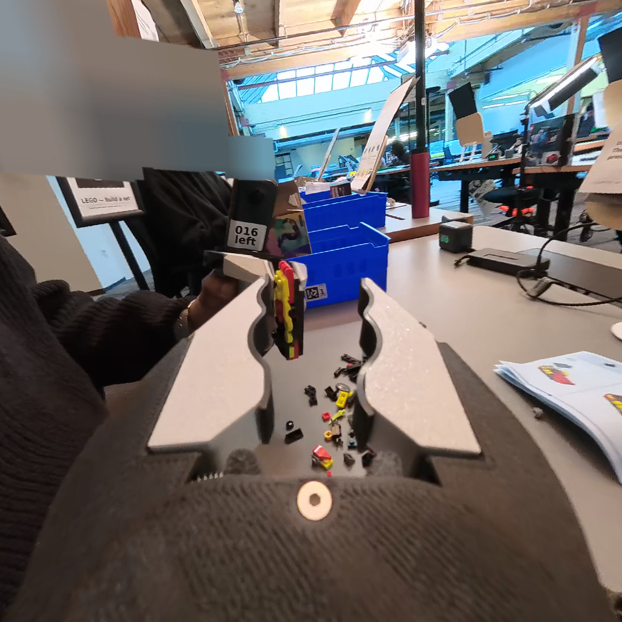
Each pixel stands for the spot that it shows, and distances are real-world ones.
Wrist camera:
The direct distance between the spot at pixel (543, 328) and the spot at pixel (533, 294) works out to nine centimetres.
Seen from the camera, the spot at pixel (543, 328) lies at a depth of thirty-five centimetres.
In this photo, of the spot at pixel (337, 593) and the spot at pixel (240, 421), the one closer to the camera is the spot at pixel (337, 593).
Straight-line distance, the spot at pixel (220, 443) to the spot at pixel (337, 593): four centimetres.
